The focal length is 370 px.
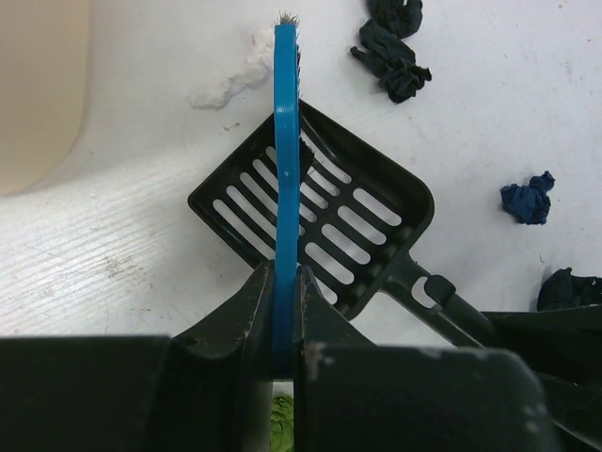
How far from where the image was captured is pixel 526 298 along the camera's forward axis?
0.979 feet

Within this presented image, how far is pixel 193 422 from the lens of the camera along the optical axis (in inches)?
2.07

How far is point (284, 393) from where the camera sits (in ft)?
0.76

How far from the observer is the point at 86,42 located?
7.70 inches

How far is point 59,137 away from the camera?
19.2 cm

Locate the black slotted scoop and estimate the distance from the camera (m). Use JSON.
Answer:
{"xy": [324, 226], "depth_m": 0.236}

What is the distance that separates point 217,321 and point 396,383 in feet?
0.21

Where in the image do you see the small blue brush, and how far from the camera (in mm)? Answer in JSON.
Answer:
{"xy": [286, 160], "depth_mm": 141}

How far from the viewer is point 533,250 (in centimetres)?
30.1

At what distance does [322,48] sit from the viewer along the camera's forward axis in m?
0.24

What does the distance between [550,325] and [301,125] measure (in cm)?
17.1

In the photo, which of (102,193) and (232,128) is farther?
(232,128)

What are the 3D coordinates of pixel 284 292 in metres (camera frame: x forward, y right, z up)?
(0.126, -0.005, -0.021)

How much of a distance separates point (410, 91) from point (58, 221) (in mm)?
227

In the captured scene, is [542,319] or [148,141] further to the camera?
[148,141]

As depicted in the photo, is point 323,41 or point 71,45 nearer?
point 71,45

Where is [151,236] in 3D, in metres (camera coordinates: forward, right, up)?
(0.209, -0.083, -0.004)

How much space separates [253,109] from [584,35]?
0.31 meters

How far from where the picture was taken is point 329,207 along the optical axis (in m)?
0.23
